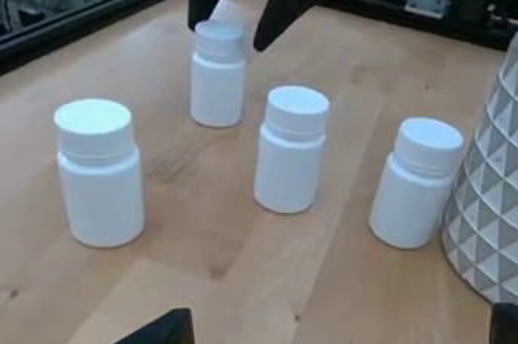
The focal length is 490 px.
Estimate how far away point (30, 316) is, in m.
0.23
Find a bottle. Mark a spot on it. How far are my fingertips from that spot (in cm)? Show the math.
Where the fingertips would meet: pixel (339, 321), depth ≈ 11.0 cm
Bottle: pixel (100, 169), depth ≈ 23.6 cm
Ahead = object depth − fingertip depth = 23.6 − 11.0 = 12.6 cm
Right of the fingertips ≈ -10.4 cm
Down from the fingertips ≈ -5.1 cm
Distance = √(ahead² + right² + down²) = √(12.6² + (-10.4)² + (-5.1)²) = 17.1 cm
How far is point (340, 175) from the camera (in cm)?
35.5
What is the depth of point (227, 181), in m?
0.33
